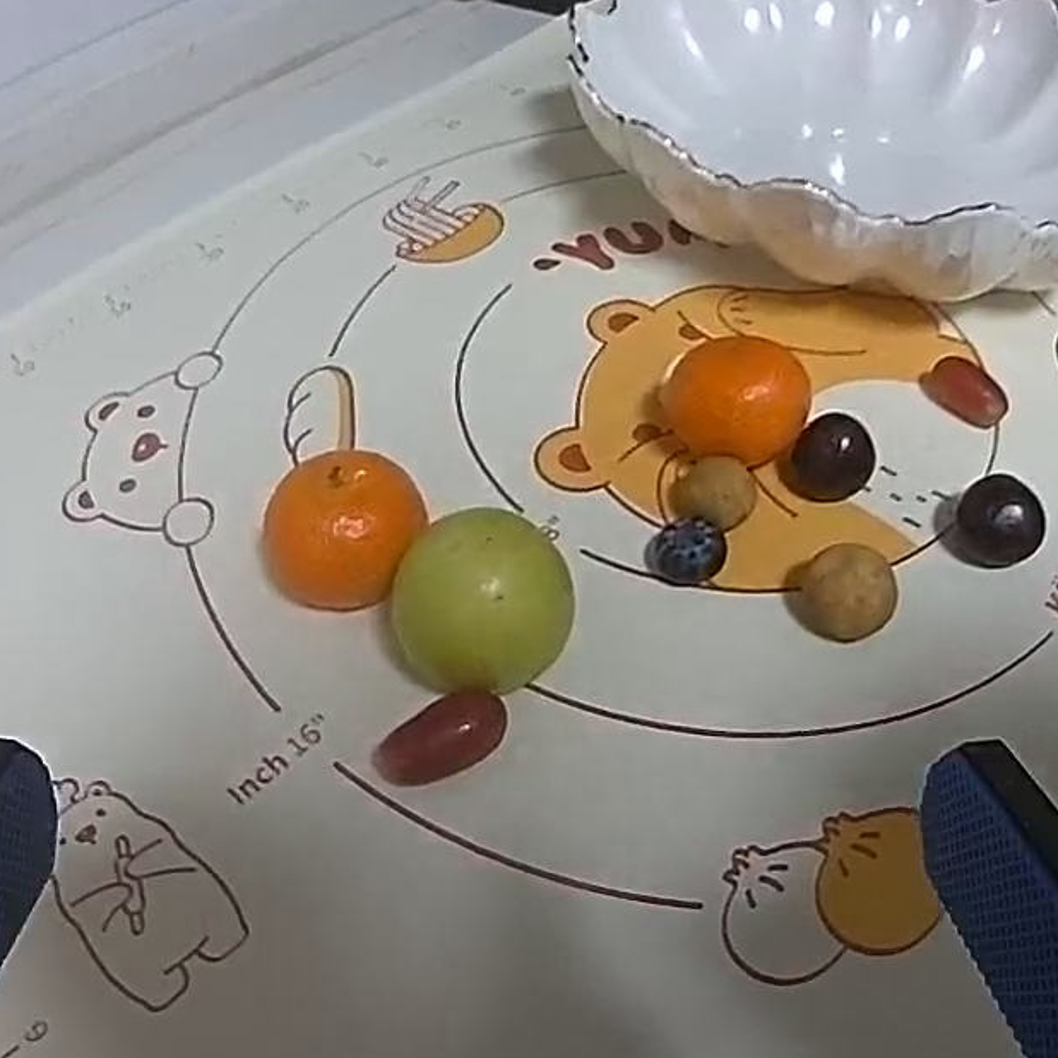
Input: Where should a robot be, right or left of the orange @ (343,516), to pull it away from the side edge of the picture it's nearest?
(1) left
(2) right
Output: 2
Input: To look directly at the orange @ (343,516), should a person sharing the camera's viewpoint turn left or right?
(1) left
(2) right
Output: 1
